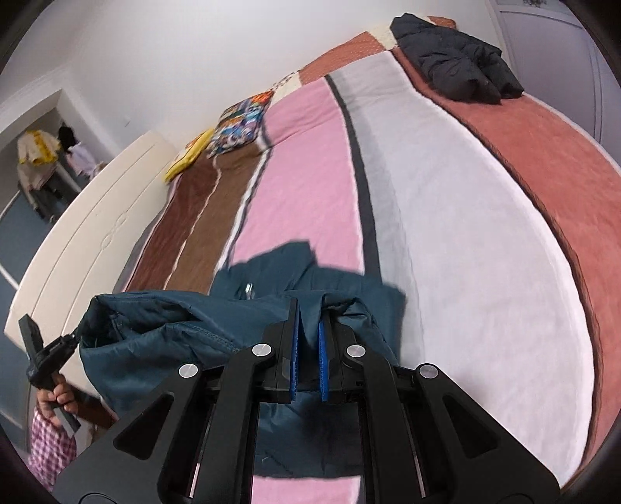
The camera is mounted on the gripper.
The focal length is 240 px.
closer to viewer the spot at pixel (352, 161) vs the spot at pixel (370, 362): The spot at pixel (370, 362)
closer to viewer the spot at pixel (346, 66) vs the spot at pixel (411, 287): The spot at pixel (411, 287)
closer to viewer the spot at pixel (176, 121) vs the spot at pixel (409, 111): The spot at pixel (409, 111)
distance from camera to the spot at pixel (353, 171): 55.6 cm
